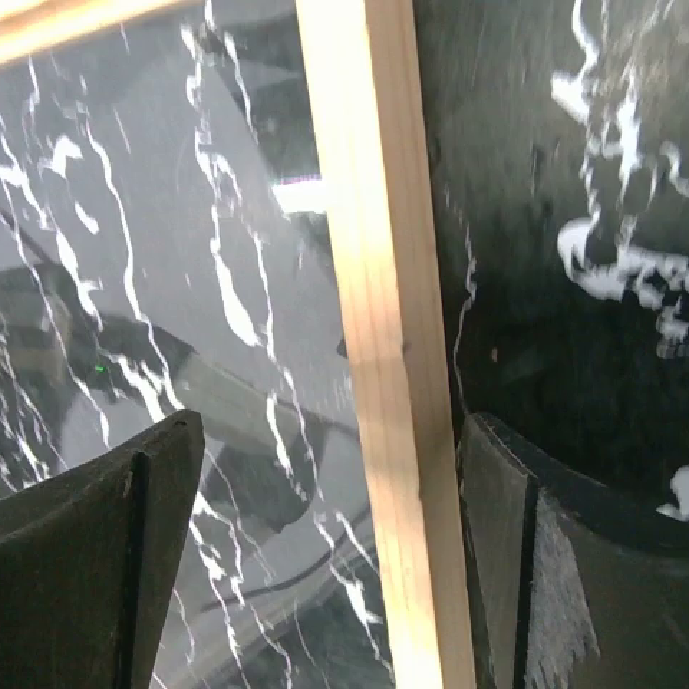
To get my fingers lined up with the pane at column 147, row 305, which way and how far do I move sideways, in cm? A rough figure will do. Format: JSON Count left as positive.
=> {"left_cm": 6}
What's the approach-axis offset to the pane at column 147, row 305 from the fingertips, in cm? A rough figure will do. Format: JSON
=> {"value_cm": 6}
